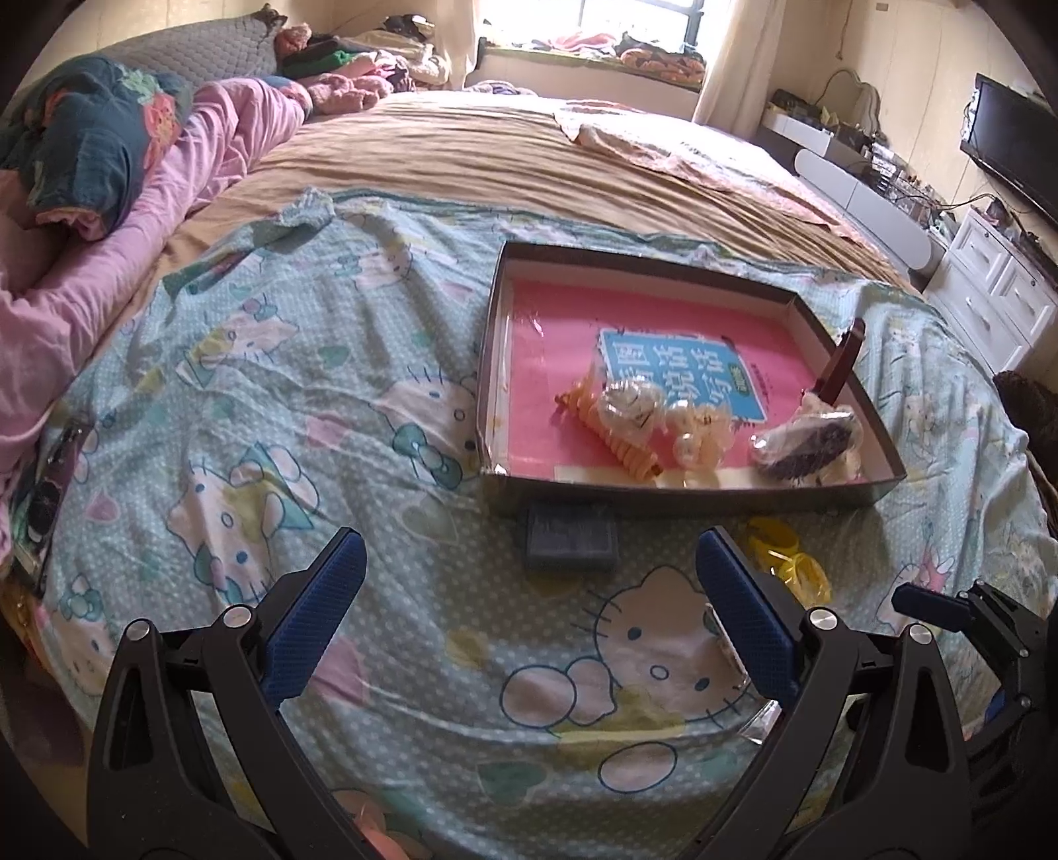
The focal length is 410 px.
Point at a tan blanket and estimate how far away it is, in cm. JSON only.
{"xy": [529, 159], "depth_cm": 60.4}
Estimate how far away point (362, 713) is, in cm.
13.2
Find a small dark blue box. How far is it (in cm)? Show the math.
Location: (572, 539)
Edge pixels: (525, 538), (617, 538)
Size in the image = 617 - 525 = 92 px
True size ≈ 4.2 cm
Depth = focal length × true size / size in the image = 410 × 4.2 / 92 = 18.7 cm
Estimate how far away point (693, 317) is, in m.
0.34
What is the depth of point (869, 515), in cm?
22.3
